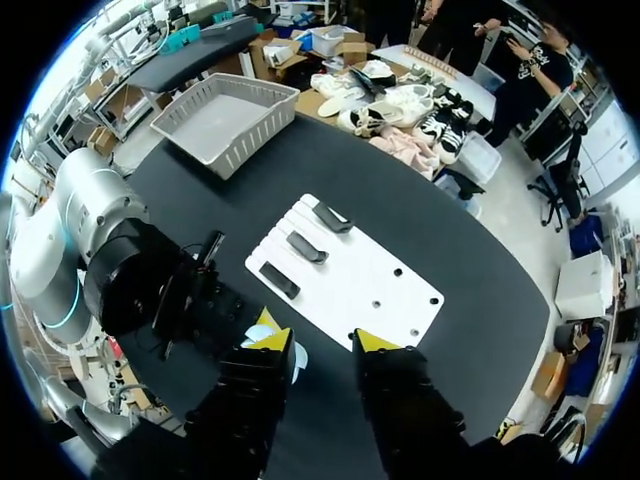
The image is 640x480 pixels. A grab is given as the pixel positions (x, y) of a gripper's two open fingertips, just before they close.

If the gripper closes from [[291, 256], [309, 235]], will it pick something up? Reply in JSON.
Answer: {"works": true}

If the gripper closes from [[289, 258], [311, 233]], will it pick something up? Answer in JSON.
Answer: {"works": true}

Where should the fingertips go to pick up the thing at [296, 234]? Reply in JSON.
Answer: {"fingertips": [[298, 262], [315, 240]]}

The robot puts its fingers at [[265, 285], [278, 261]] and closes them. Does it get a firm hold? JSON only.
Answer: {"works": true}

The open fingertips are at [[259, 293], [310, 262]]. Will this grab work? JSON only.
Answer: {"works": false, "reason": "blocked"}

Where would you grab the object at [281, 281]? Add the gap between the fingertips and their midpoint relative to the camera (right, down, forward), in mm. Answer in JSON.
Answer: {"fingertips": [[257, 267], [307, 296]], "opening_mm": 88, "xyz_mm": [-63, 46, 306]}

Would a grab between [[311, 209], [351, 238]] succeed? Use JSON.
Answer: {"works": true}

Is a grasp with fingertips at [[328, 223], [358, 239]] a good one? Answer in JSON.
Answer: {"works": false, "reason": "finger_hits_object"}

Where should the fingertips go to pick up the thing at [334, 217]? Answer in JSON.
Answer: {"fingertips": [[322, 232], [340, 213]]}

